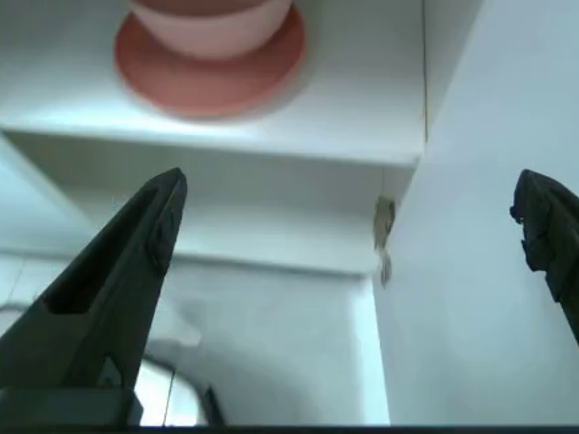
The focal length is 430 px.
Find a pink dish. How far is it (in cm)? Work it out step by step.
Pixel: (194, 87)
Opposite edges: (120, 68), (300, 60)
Size in pixels = sqrt((300 - 120)^2 + (68 - 60)^2) = 180 px
Physical size ≈ 14.8 cm
Depth = focal length * physical size / size in pixels = 430 * 14.8 / 180 = 35.4 cm
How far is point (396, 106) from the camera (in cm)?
34.6
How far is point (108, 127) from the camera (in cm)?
35.2
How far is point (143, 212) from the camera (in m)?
0.104
